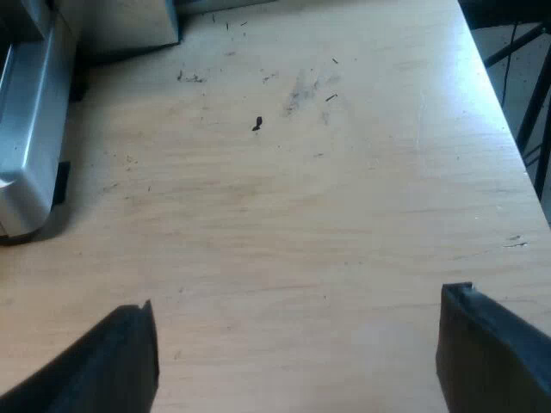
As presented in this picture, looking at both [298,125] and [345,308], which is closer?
[345,308]

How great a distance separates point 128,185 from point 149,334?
26.4cm

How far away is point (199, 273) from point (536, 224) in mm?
197

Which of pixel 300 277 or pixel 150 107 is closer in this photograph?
pixel 300 277

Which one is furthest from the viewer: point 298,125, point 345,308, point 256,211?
point 298,125

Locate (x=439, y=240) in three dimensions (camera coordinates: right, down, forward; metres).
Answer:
(0.090, 0.014, 0.304)

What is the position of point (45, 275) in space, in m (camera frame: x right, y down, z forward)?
(-0.147, 0.037, 0.327)

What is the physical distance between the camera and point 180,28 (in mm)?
441

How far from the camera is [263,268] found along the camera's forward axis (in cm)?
30.9

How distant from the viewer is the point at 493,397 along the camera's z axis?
3.43 inches

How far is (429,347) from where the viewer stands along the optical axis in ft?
0.892

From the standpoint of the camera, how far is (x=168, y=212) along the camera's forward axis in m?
0.341

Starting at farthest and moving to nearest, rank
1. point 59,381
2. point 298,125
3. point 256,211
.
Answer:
point 298,125 → point 256,211 → point 59,381

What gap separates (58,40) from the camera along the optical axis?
38.1 centimetres

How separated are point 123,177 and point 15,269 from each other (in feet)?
0.291

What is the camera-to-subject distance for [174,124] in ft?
1.257

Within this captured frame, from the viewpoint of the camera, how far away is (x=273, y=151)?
14.07 inches

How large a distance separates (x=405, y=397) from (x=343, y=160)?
6.05 inches

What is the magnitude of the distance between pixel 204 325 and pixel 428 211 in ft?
0.484

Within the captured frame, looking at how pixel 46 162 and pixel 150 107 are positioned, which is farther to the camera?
pixel 150 107

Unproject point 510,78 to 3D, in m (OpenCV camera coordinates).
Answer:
(0.614, -0.371, 1.431)

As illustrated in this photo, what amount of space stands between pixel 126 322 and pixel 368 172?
0.844 ft

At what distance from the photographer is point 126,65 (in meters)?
0.424
